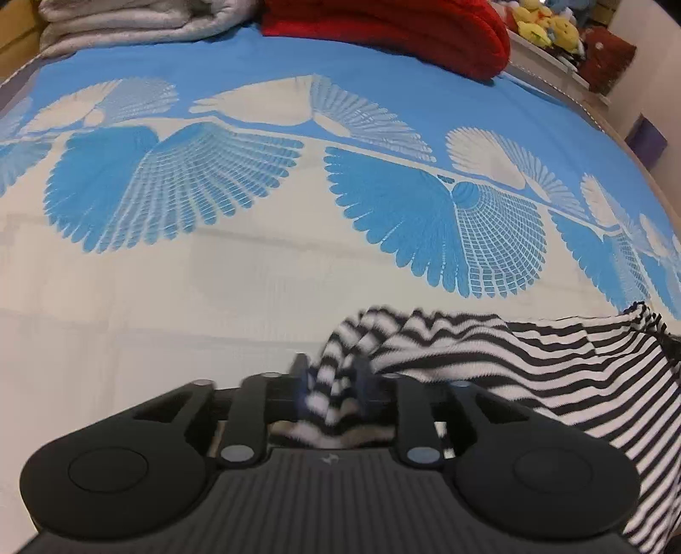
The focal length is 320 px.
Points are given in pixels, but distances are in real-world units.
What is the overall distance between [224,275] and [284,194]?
0.085m

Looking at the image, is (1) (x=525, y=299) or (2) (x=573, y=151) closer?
(1) (x=525, y=299)

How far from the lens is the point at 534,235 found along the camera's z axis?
29.2 cm

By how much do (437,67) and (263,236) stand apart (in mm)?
650

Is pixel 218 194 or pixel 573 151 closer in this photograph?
pixel 218 194

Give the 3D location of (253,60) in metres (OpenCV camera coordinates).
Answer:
(-0.124, -0.349, 0.388)

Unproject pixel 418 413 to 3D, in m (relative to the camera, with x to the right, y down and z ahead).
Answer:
(0.022, 0.034, 0.077)

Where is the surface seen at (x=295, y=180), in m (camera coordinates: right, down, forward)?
(-0.031, -0.086, 0.247)

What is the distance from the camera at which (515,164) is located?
37.8cm

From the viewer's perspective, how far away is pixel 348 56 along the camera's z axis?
1.528 feet

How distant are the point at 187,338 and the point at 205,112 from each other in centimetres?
25.0

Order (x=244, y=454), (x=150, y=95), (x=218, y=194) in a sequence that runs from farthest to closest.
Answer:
1. (x=150, y=95)
2. (x=218, y=194)
3. (x=244, y=454)

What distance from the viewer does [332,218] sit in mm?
233

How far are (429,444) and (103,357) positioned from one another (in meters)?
0.174

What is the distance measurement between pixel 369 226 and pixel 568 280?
0.747 ft

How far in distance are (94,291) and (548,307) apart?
0.358 m

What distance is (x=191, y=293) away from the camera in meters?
0.178

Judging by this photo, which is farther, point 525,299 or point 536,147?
point 536,147

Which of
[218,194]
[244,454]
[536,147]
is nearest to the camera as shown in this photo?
[244,454]

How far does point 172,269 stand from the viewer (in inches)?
7.20

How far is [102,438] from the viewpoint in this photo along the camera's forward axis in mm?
53

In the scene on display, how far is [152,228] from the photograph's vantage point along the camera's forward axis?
7.69 inches

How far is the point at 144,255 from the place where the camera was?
0.184 meters
